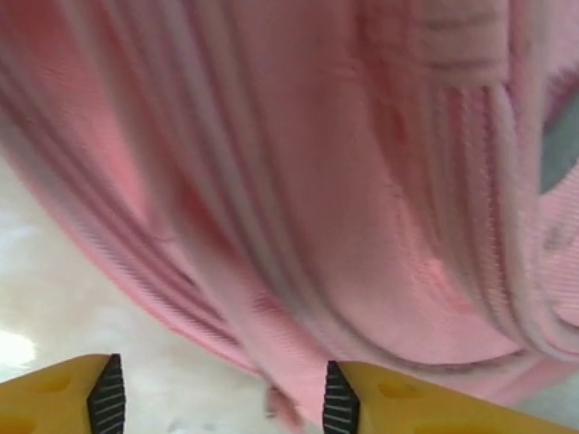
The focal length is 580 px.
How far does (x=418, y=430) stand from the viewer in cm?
7.4

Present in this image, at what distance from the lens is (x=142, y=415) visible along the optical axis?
20.6 cm

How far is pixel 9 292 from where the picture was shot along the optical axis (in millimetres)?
158

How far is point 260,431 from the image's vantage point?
0.824 feet

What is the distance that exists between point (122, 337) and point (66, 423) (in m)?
0.125

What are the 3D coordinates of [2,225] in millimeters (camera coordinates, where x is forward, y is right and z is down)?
(150, -78, 2)

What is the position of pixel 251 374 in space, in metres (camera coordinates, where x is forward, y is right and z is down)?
(0.235, -0.016, 0.063)

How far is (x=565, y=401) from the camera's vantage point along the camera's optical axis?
1.505ft

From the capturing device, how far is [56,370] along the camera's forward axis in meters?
0.082

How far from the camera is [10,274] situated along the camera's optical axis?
15.7cm

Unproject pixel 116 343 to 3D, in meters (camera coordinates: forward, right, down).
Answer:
(0.188, -0.057, 0.042)

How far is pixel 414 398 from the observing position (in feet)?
0.265

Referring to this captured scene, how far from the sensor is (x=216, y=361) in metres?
0.219

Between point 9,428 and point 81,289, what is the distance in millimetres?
107
